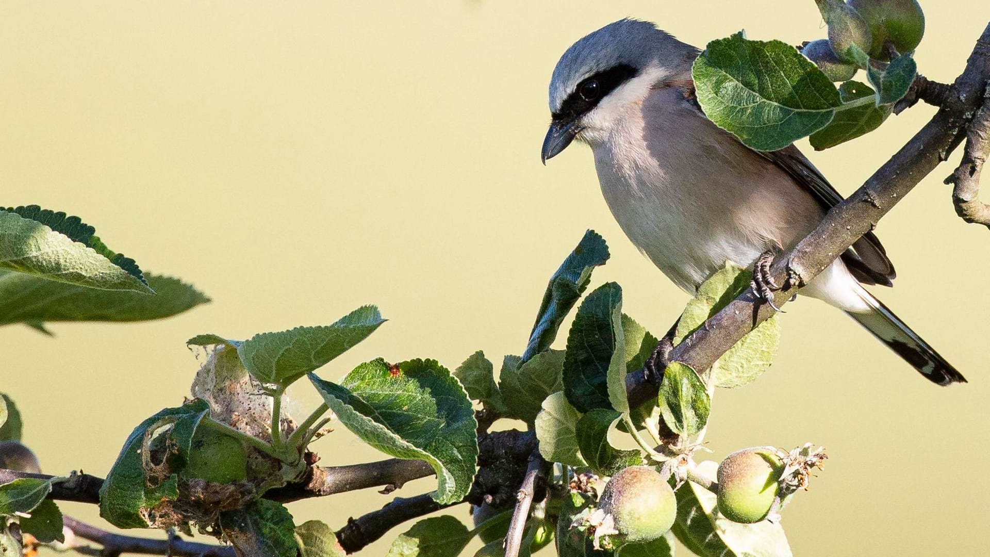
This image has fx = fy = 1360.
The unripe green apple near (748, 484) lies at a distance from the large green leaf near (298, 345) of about 14.1 cm.
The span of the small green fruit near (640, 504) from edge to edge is 2.2 cm.
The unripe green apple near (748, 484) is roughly 2.4 cm across.
